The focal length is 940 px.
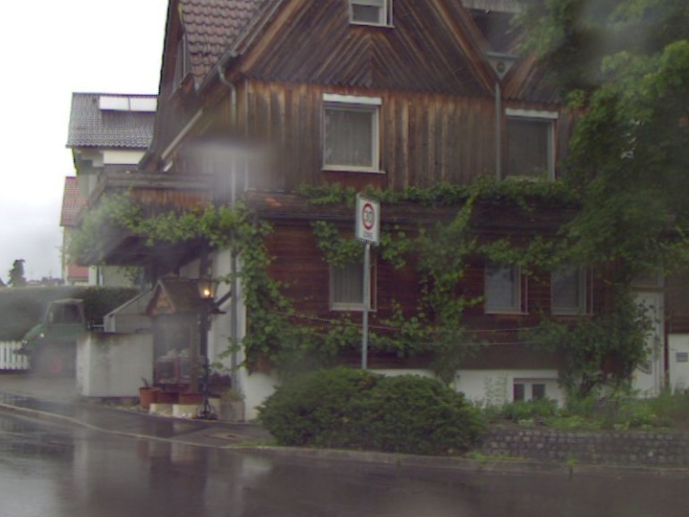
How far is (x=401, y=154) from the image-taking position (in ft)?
60.2

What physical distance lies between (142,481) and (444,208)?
7.85 m

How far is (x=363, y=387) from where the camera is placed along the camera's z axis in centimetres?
1321

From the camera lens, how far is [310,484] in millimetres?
13144

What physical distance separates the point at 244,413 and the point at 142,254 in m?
7.89

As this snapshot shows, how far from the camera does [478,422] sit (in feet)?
42.5

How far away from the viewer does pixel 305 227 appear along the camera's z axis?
1746 cm

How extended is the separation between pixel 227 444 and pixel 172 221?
4.88 m

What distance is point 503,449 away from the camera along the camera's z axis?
1246cm

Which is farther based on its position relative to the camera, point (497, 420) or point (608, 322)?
point (608, 322)

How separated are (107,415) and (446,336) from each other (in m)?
6.80

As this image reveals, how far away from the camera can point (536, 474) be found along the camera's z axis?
478 inches

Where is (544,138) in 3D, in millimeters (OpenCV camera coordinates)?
(3842, -2227, 19807)

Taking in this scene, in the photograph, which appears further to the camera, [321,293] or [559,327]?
[559,327]

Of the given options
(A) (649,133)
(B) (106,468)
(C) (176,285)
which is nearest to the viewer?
(A) (649,133)

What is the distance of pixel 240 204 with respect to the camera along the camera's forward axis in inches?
668

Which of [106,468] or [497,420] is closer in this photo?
[497,420]

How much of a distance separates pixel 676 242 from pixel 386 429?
9507 millimetres

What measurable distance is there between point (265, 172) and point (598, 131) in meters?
5.53

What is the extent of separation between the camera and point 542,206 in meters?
19.3

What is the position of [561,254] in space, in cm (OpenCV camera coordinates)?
(402, -2, 1892)

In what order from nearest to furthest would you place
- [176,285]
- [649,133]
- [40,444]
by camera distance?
[649,133]
[176,285]
[40,444]

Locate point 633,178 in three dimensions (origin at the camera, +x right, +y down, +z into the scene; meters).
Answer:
(4.06, -1.05, 14.53)
